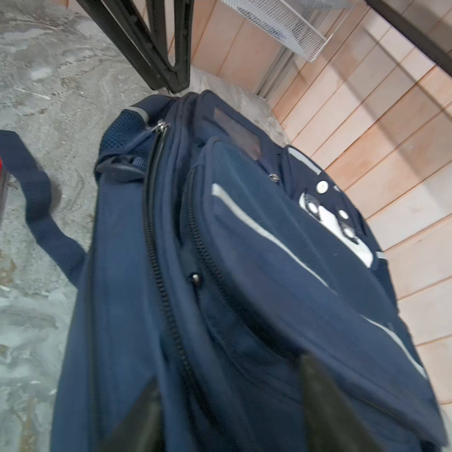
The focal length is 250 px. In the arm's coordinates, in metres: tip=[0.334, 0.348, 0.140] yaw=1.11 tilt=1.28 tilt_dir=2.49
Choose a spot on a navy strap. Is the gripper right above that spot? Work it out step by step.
Navy strap: pixel (66, 251)
Spot straight below the gripper: (137, 417)
Offset right in the image ≈ -0.084 m
Offset up in the image ≈ 0.098 m
Image right, in the arm's axes = (cos(yaw), sin(yaw)) = (cos(1.11), sin(1.11)) = (0.445, 0.896)
Image up, in the arm's axes = (-sin(yaw), cos(yaw)) = (-0.896, 0.445)
Move = offset right × image right + offset up × image up = -0.084 × (0.445, 0.896) + 0.098 × (-0.896, 0.445) = (-0.125, -0.032) m
Goal = tip + move = (0.334, 0.348) + (-0.125, -0.032) = (0.209, 0.316) m
Length of the move = √((-0.125)² + (-0.032)²) = 0.129 m
Lined up (within 0.02 m)? 0.129 ≥ 0.02, so no
